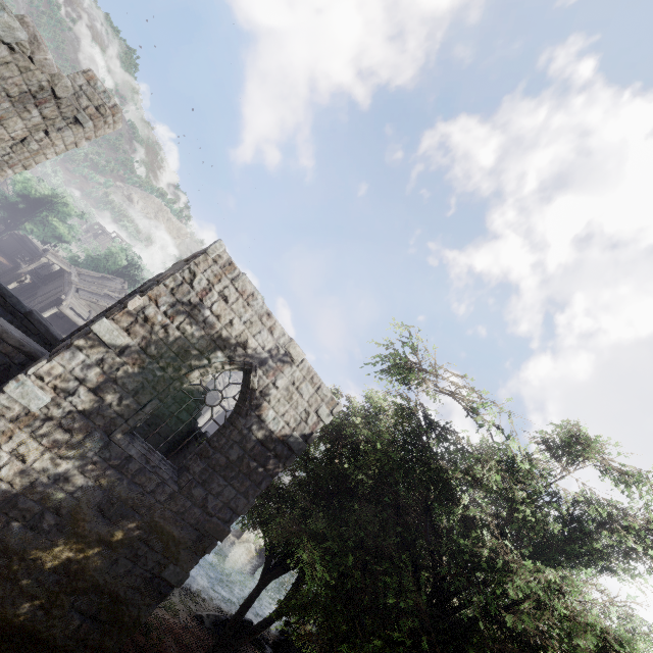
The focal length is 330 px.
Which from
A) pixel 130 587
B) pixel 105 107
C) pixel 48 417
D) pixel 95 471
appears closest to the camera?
pixel 48 417

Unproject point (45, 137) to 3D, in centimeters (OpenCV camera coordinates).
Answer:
(-827, -557, 960)

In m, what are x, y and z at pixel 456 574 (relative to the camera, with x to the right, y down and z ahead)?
(2.58, 4.92, 6.47)

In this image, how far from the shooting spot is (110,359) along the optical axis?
6910 millimetres

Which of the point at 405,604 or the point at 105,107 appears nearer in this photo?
the point at 405,604

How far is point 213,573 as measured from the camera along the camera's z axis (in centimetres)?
2531

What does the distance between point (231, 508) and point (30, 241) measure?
5844 cm

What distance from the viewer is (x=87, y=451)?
269 inches

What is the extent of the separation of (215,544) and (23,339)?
6677 mm

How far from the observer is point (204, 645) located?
44.6 ft

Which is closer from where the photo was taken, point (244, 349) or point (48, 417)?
point (48, 417)

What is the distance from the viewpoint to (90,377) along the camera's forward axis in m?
6.75

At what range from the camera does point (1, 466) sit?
20.2 ft

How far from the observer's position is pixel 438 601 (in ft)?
27.3

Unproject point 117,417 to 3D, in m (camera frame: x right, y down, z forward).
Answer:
(-4.52, 1.98, 7.07)

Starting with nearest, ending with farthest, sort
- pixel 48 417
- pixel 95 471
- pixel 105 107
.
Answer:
pixel 48 417, pixel 95 471, pixel 105 107

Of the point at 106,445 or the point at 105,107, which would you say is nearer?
the point at 106,445

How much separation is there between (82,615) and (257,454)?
476cm

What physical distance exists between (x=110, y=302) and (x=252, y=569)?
28.5 meters

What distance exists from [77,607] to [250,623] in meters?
14.4

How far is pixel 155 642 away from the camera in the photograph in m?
11.7

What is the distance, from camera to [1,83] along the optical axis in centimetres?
726

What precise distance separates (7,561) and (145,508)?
2.35m
